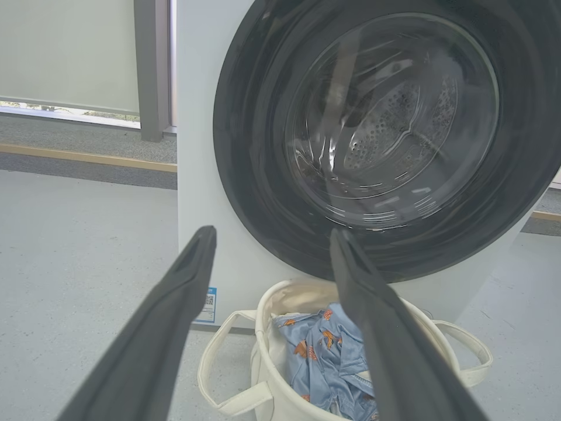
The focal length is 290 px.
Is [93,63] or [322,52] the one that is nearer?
[322,52]

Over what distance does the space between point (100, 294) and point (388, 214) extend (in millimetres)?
660

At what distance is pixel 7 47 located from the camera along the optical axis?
1.103m

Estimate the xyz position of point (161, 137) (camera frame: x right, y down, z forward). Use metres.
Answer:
(-0.510, -0.314, 1.221)

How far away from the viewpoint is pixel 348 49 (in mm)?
358

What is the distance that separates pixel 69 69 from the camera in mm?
1167

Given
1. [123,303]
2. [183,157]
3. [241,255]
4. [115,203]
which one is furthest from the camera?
[115,203]

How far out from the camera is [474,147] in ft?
1.361

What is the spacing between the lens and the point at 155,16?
98.4cm

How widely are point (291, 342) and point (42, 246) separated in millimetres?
745

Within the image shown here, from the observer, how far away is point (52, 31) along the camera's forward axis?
1.089 m

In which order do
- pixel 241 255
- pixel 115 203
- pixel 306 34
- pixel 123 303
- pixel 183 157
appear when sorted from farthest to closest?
1. pixel 115 203
2. pixel 123 303
3. pixel 241 255
4. pixel 183 157
5. pixel 306 34

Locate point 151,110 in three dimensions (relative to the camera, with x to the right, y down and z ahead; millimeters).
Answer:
(-532, -409, 1164)

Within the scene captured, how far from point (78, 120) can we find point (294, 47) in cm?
131.4

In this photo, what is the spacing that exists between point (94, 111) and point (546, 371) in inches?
70.68

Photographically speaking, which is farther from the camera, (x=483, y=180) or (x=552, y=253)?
(x=552, y=253)

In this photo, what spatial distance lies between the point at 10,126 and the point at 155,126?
615 millimetres

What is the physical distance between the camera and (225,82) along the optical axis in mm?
341

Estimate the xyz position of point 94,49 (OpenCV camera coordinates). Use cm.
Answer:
(-76.0, -65.9, 113.3)

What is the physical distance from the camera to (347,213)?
0.482m

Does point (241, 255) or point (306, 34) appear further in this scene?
point (241, 255)

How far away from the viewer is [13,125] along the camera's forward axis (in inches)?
45.77

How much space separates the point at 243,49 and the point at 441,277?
0.521 m
